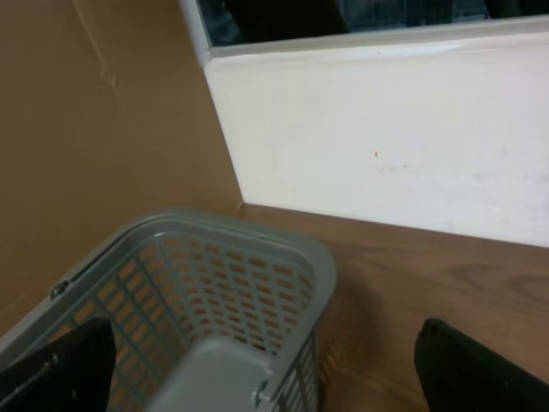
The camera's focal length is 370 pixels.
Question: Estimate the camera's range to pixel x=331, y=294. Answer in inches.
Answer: Looks like 13.0in.

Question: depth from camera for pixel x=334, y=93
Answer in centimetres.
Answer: Somewhere near 67.1cm.

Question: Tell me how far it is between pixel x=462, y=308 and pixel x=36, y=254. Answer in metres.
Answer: Estimated: 0.655m.

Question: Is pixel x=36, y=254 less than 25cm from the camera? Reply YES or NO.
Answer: NO

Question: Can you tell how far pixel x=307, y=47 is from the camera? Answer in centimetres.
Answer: Its depth is about 65.9cm.

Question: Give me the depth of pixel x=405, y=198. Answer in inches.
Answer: Estimated at 29.1in.

